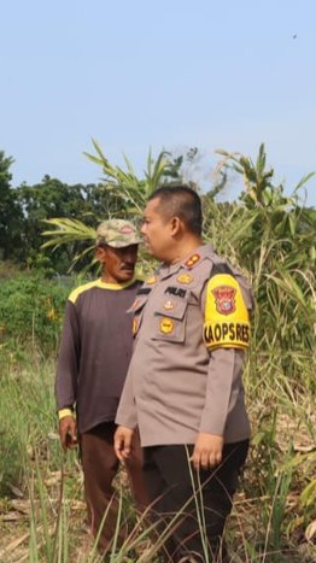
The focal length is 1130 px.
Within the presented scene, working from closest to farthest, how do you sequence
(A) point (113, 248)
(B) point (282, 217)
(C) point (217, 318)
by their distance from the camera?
(C) point (217, 318), (A) point (113, 248), (B) point (282, 217)

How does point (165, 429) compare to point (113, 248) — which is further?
point (113, 248)

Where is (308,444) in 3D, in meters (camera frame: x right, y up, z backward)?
(0.72, -0.78, -5.42)

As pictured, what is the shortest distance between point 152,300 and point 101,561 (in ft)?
3.03

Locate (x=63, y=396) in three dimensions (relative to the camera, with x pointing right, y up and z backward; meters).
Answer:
(-0.43, -0.52, -5.11)

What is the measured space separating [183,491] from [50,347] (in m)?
9.20

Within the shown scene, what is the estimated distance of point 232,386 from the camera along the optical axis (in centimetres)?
364

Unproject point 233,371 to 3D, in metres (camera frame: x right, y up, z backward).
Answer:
(0.24, -0.29, -3.64)

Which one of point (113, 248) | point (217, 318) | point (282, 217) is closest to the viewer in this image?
point (217, 318)

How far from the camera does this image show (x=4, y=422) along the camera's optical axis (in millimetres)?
6682

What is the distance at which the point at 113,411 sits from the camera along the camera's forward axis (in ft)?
16.7

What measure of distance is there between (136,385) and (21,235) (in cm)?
7005

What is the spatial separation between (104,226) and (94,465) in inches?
42.5

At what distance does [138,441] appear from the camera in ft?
15.1

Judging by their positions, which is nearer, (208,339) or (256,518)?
(208,339)

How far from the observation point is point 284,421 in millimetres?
5669

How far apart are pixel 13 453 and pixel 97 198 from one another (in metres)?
2.24

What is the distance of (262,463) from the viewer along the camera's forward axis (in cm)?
536

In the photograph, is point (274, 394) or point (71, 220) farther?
point (71, 220)

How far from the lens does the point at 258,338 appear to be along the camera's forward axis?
5.96 meters

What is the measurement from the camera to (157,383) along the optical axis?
3.83 metres

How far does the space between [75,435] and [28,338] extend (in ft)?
27.9

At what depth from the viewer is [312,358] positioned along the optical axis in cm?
543
